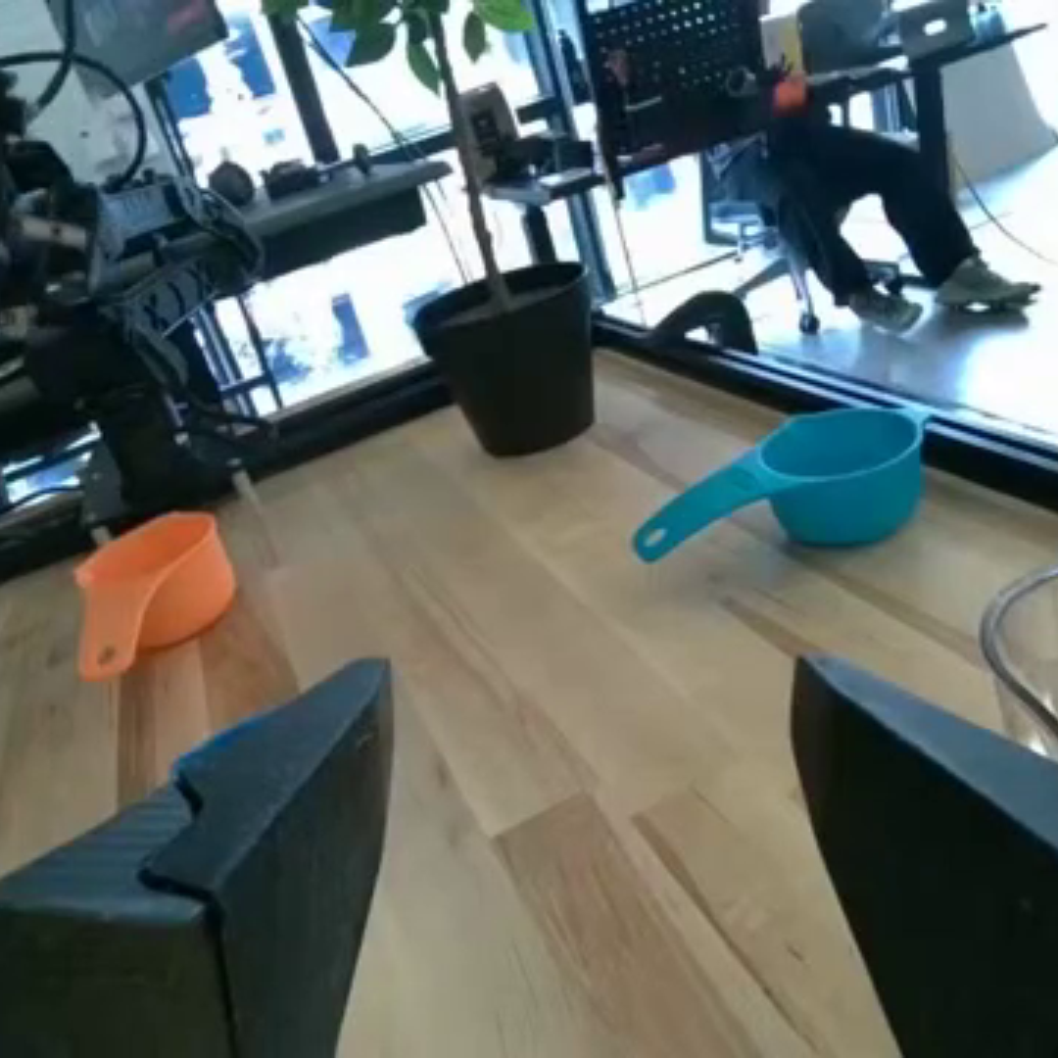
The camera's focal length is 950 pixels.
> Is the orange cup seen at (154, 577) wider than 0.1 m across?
nope
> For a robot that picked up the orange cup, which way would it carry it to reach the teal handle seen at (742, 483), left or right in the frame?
right
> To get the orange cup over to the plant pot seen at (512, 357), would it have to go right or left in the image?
right
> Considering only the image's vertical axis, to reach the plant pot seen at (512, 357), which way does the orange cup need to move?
up
